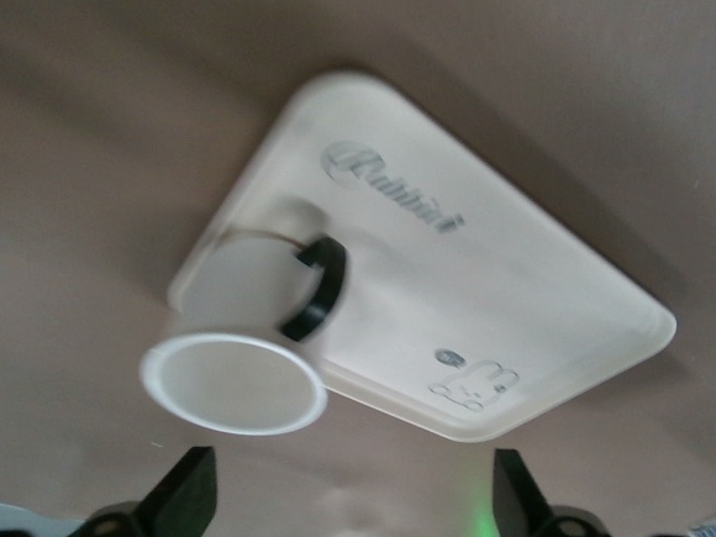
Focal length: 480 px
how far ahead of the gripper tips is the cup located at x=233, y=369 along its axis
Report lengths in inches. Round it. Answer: approximately 6 inches
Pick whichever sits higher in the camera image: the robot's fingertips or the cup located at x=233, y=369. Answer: the cup located at x=233, y=369
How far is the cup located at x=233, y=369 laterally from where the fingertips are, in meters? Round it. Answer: left 0.09 meters
